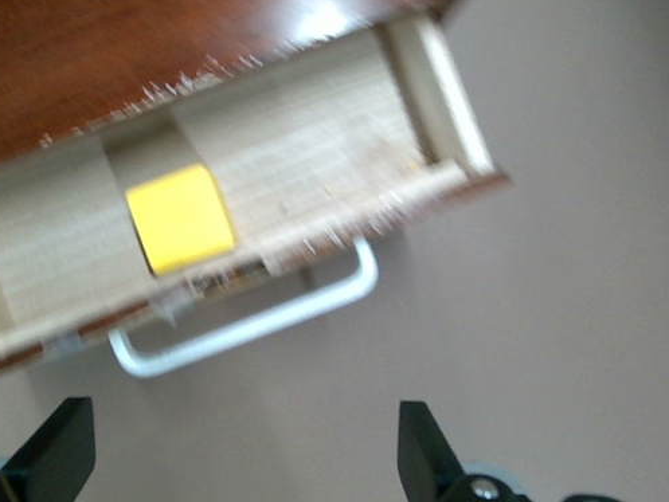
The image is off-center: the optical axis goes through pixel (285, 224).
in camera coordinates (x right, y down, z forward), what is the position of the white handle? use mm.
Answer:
[13, 50, 317]
